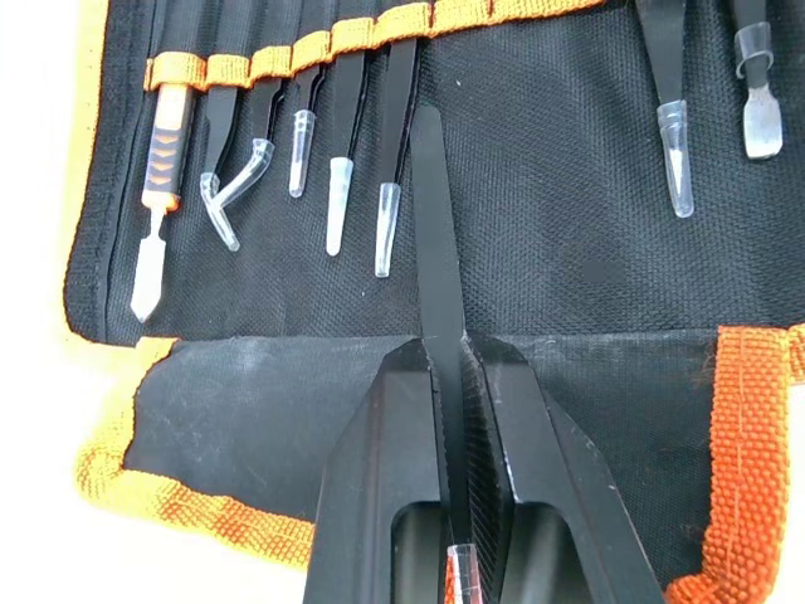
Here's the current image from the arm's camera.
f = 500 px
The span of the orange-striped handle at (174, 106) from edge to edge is 1.1 cm.
